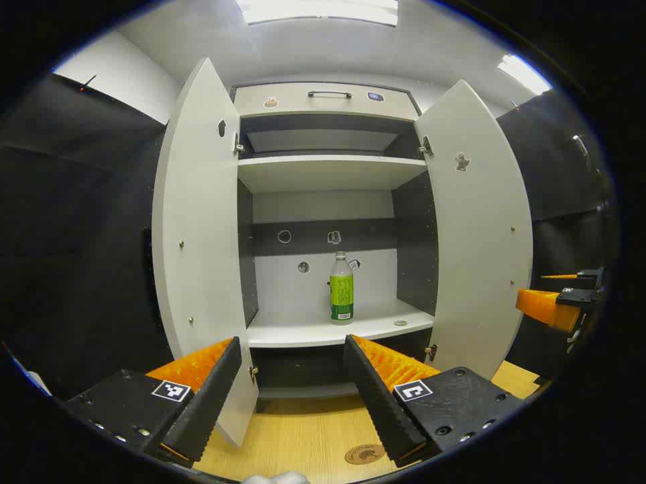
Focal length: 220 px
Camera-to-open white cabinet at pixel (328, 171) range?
51.5cm.

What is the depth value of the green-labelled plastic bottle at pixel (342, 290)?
52.6cm.

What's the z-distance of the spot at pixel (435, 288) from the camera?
49.9cm.

